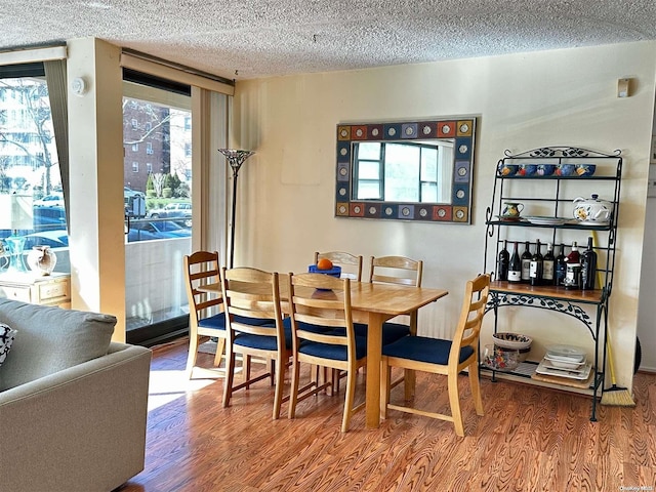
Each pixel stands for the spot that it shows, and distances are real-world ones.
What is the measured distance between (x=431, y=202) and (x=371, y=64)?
3.80 ft

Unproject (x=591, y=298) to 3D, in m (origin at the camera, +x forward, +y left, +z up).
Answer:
(3.63, -1.62, -0.32)

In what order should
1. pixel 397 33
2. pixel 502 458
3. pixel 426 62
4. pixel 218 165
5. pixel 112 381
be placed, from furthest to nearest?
pixel 218 165 → pixel 426 62 → pixel 397 33 → pixel 502 458 → pixel 112 381

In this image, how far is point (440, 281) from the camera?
457 cm

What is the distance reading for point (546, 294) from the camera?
375 centimetres

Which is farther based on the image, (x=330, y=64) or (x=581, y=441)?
(x=330, y=64)

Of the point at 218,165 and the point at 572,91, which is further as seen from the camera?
the point at 218,165

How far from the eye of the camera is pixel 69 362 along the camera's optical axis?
2.43m

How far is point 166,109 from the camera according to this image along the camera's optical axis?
4953 mm

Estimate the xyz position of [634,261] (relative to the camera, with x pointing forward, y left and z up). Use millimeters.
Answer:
(3893, -2020, -105)

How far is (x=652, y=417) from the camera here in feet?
11.9

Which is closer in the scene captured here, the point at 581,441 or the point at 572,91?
the point at 581,441

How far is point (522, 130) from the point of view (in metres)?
4.20

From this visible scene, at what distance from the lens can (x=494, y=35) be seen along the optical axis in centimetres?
369

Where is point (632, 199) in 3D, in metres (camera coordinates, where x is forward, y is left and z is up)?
(3.87, -1.99, 0.30)

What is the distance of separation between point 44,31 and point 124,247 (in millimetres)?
1555

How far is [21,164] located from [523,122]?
12.3 feet

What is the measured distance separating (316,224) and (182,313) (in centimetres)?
147

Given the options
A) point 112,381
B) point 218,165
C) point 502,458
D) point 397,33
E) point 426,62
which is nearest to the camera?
point 112,381

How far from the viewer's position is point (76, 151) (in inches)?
161

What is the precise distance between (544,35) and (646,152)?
39.6 inches

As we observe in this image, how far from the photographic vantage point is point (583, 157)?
3.96m

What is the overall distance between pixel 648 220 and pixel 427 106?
1884 mm
